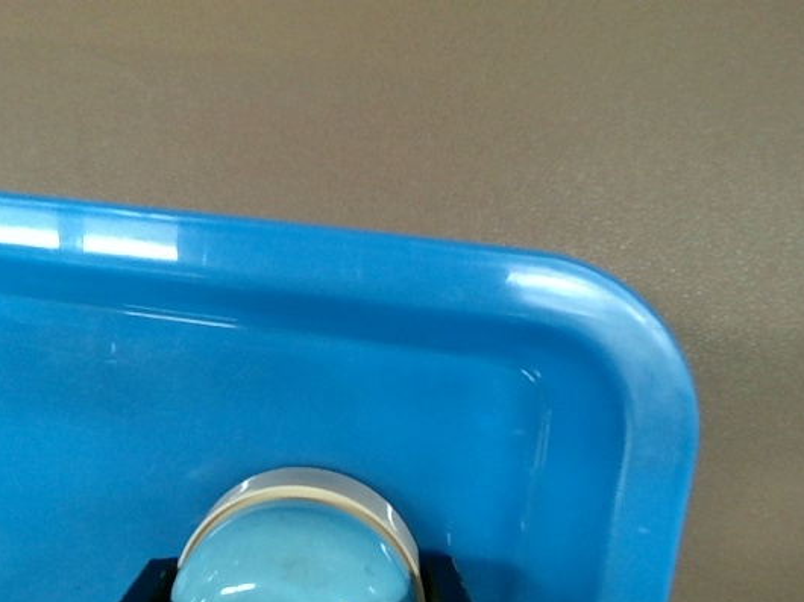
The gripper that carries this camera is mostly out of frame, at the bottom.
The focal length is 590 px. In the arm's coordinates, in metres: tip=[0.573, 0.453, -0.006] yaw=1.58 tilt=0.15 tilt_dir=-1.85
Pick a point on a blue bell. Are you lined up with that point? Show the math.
Blue bell: pixel (299, 561)
Spot straight below the gripper: (300, 579)
Offset right in the picture ≈ 0.009 m
Offset up in the picture ≈ 0.022 m
Picture right, in the arm's axes = (cos(yaw), sin(yaw)) = (cos(1.58), sin(1.58)) = (-0.009, 1.000)
Picture up, in the arm's axes = (-sin(yaw), cos(yaw)) = (-1.000, -0.009)
Move = offset right × picture right + offset up × picture up = 0.009 × (-0.009, 1.000) + 0.022 × (-1.000, -0.009) = (-0.022, 0.009) m
New position = tip + move = (0.573, 0.453) + (-0.022, 0.009) = (0.551, 0.462) m
Distance to move = √((-0.022)² + 0.009²) = 0.024 m
Lined up (within 0.02 m)? 0.024 ≥ 0.02, so no
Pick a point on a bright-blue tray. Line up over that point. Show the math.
Bright-blue tray: pixel (305, 351)
Spot straight below the gripper: (300, 579)
Offset right in the picture ≈ 0.005 m
Offset up in the picture ≈ 0.064 m
Picture right, in the arm's axes = (cos(yaw), sin(yaw)) = (cos(1.58), sin(1.58)) = (-0.009, 1.000)
Picture up, in the arm's axes = (-sin(yaw), cos(yaw)) = (-1.000, -0.009)
Move = offset right × picture right + offset up × picture up = 0.005 × (-0.009, 1.000) + 0.064 × (-1.000, -0.009) = (-0.064, 0.004) m
New position = tip + move = (0.573, 0.453) + (-0.064, 0.004) = (0.509, 0.457) m
Distance to move = √((-0.064)² + 0.004²) = 0.064 m
Lined up before moving (within 0.02 m)? 0.064 ≥ 0.02, so no
